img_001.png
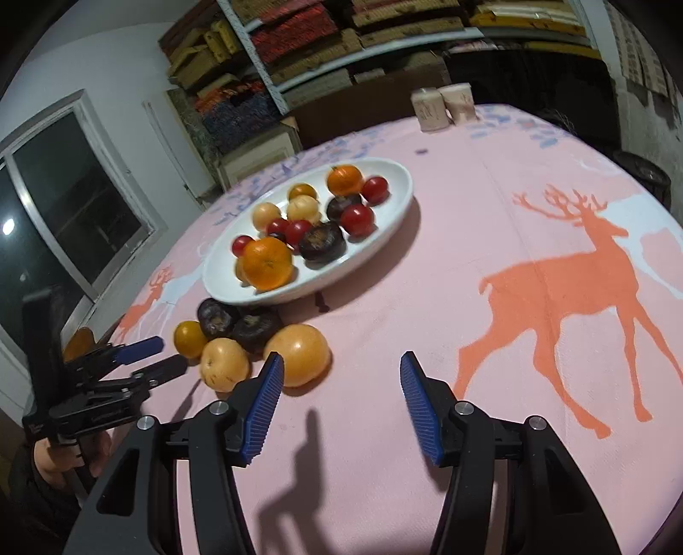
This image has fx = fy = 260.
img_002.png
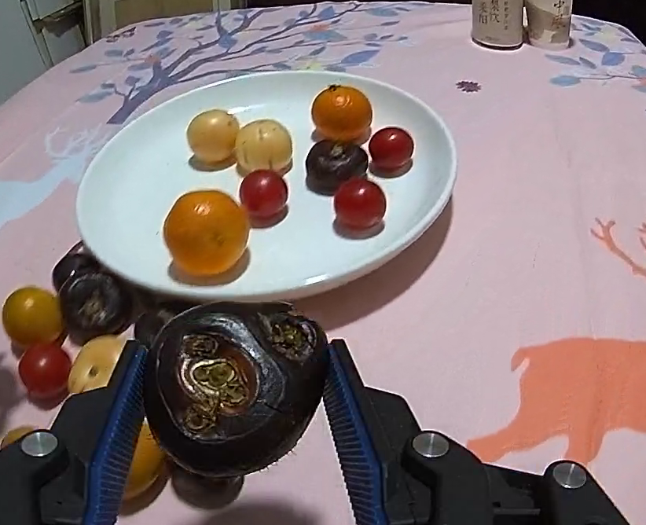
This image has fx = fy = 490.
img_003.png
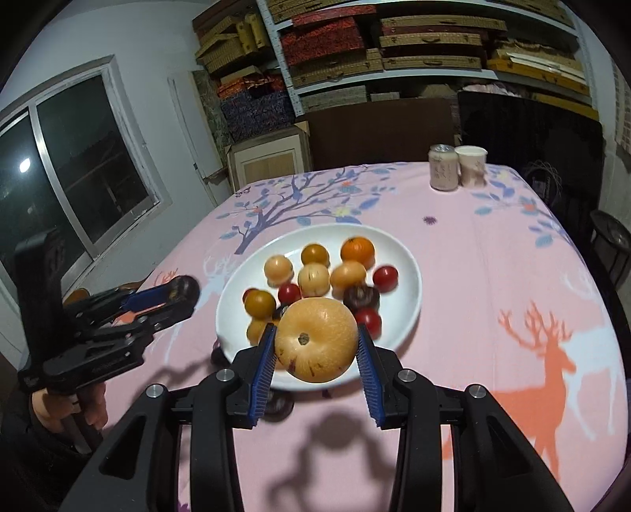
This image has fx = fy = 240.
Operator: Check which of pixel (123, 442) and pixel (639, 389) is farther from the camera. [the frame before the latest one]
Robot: pixel (639, 389)
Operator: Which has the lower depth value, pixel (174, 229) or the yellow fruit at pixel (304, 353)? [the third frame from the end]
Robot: the yellow fruit at pixel (304, 353)
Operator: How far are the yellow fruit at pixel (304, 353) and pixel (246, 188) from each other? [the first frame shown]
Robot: ~0.627 metres
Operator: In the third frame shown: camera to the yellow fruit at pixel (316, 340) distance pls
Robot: ~0.102 metres
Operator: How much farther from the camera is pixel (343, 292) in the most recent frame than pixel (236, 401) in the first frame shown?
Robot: 0.202 metres
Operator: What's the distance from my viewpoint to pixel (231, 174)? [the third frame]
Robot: ~1.579 metres
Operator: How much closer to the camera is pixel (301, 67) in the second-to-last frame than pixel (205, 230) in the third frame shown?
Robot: 0.076 metres
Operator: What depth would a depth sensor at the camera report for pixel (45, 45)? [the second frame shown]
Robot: ~1.377 metres
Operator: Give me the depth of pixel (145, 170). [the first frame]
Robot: ~1.088 metres
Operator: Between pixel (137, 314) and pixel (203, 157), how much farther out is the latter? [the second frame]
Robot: ~0.089 metres
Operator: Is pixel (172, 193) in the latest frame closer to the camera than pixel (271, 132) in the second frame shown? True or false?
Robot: false
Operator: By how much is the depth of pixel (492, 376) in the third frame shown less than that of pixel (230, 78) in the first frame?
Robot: 1.022 metres
